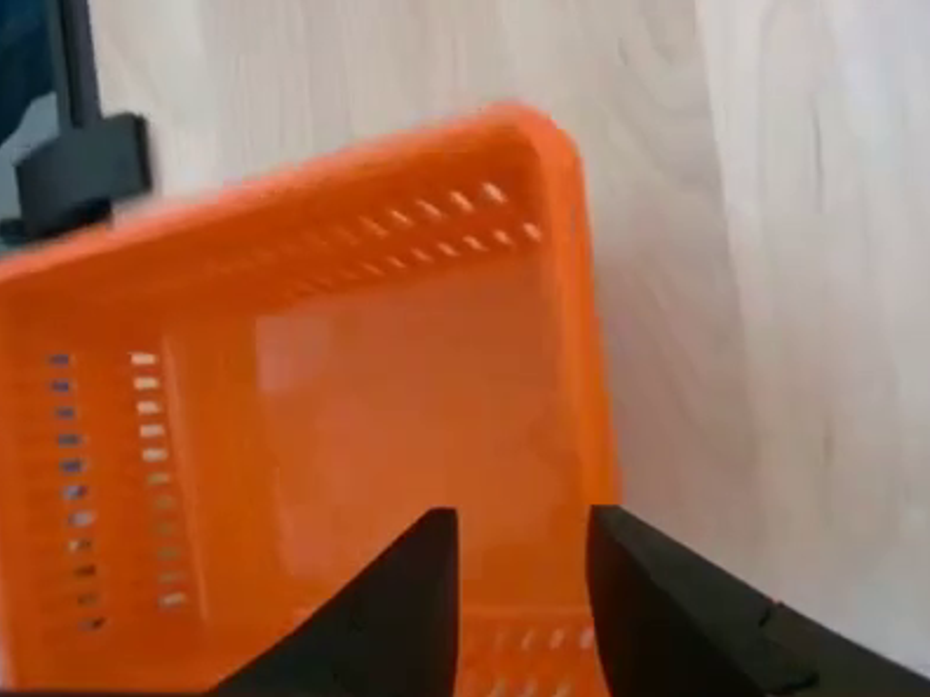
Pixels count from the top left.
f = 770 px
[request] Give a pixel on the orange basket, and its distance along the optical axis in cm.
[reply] (306, 402), 22.0 centimeters
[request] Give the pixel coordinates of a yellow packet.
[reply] No yellow packet in view, so I can't say.
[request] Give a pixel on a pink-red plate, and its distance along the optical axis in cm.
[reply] No pink-red plate in view, so I can't say.
